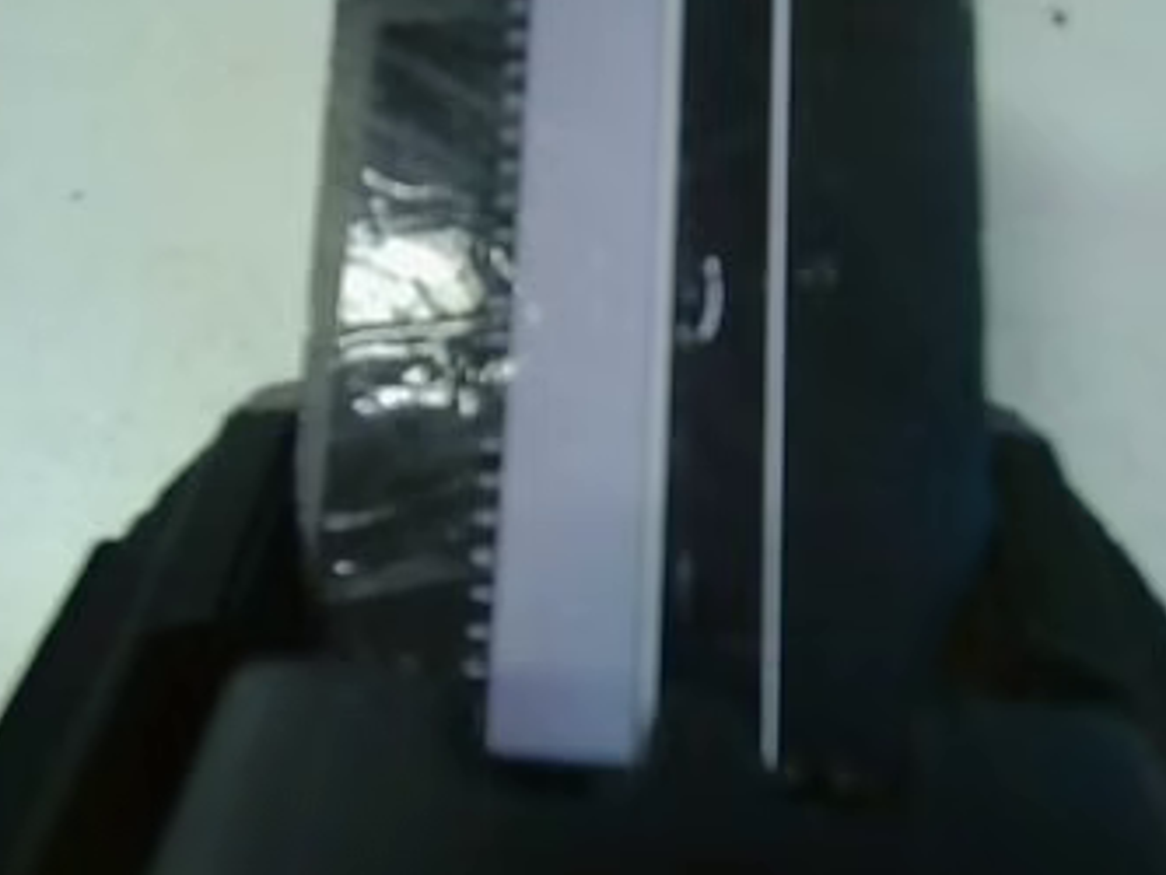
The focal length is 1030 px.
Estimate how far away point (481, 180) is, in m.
0.098
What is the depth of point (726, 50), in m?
0.099
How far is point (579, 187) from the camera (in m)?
0.096
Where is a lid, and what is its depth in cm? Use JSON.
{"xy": [597, 176], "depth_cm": 9.6}
